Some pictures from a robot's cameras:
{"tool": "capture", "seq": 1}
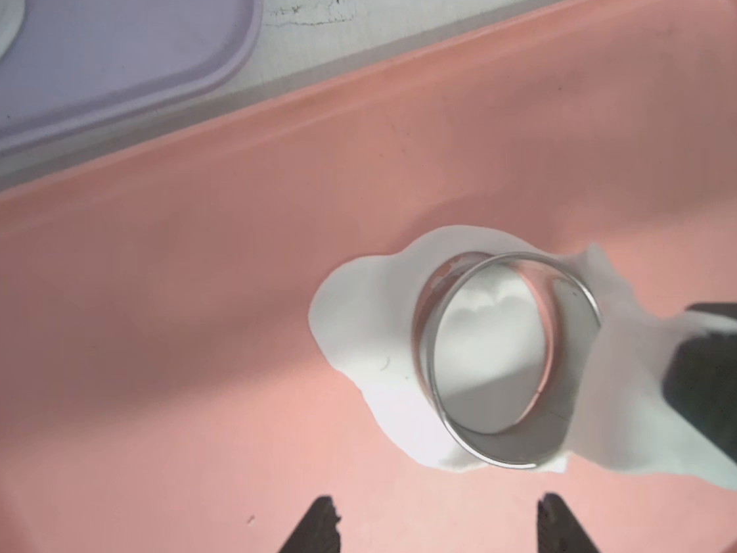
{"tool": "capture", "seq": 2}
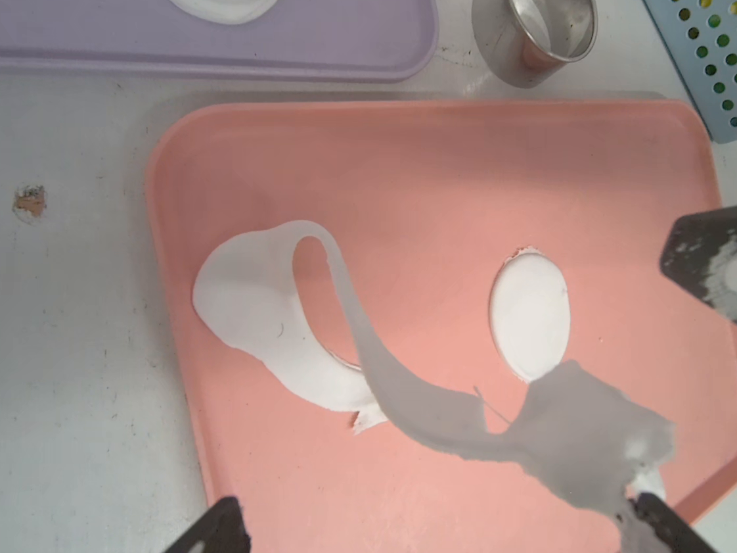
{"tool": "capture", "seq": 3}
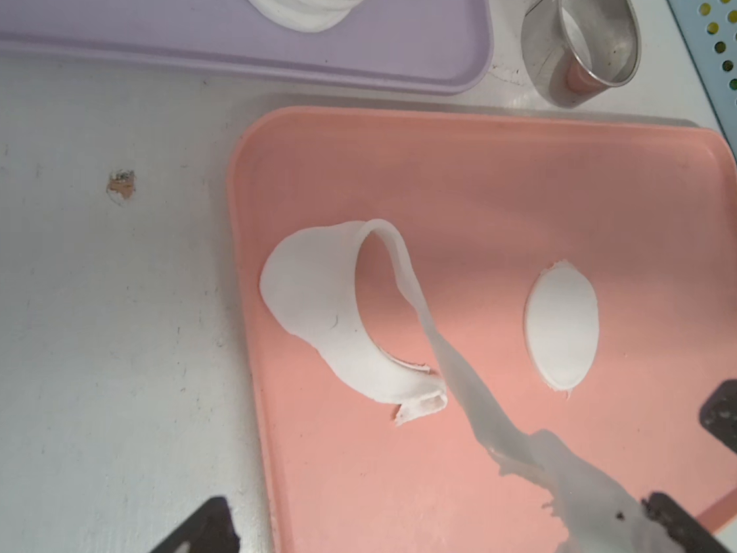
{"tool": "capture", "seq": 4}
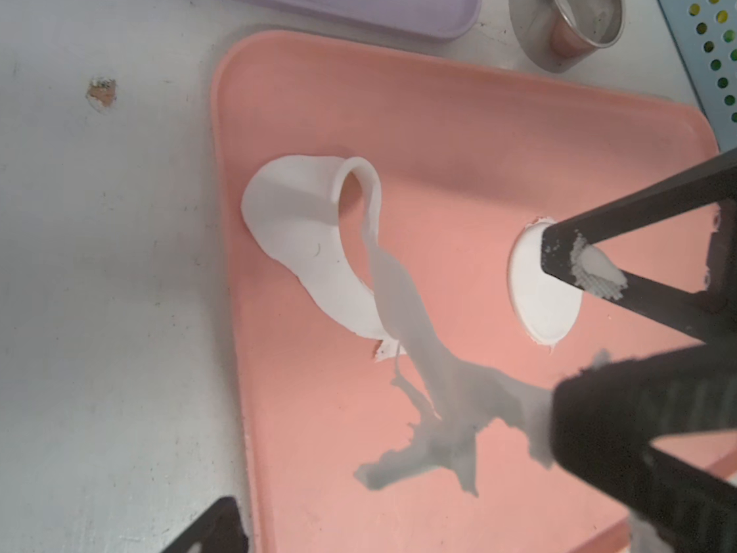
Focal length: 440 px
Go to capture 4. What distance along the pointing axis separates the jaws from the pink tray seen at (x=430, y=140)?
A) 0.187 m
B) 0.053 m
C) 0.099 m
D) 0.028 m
A

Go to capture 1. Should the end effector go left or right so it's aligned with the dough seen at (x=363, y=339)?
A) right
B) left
B

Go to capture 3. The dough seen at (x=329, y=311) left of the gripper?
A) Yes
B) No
A

